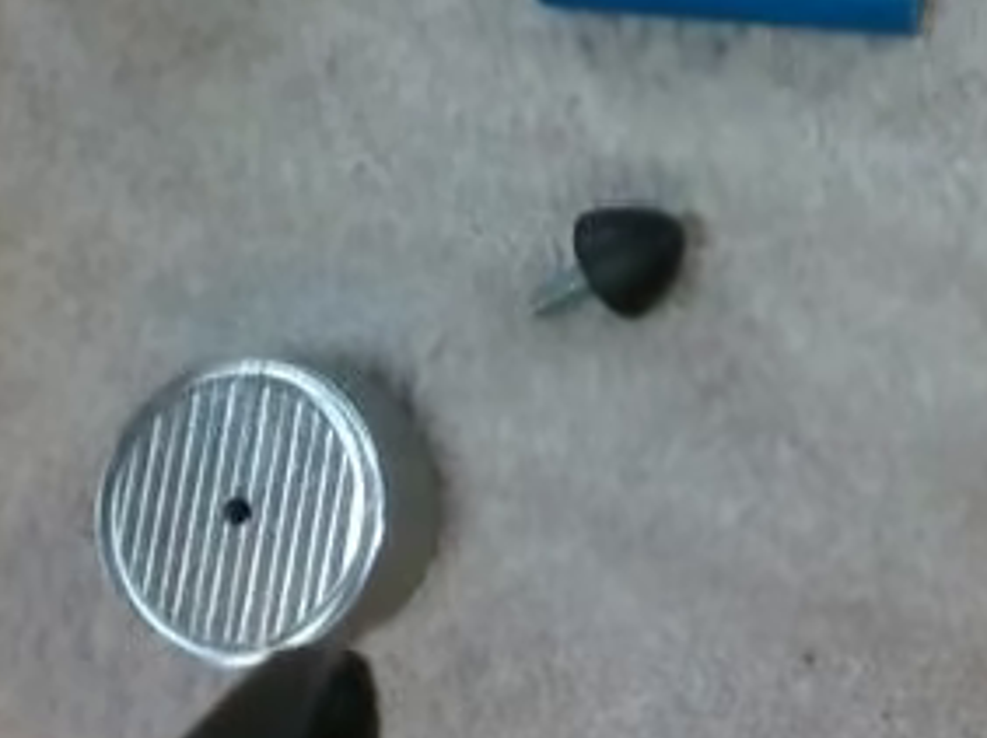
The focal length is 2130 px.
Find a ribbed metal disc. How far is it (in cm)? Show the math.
Location: (239, 512)
Opposite edges: (105, 560), (379, 464)
Span in the image = sqrt((379 - 105)**2 + (560 - 464)**2) = 290 px
Physical span ~ 4.9 cm
Distance from the camera = focal length * physical span / span in the image = 2130 * 4.9 / 290 = 36.0 cm
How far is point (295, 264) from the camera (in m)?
0.38
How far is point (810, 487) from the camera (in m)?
0.35
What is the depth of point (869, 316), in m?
0.36
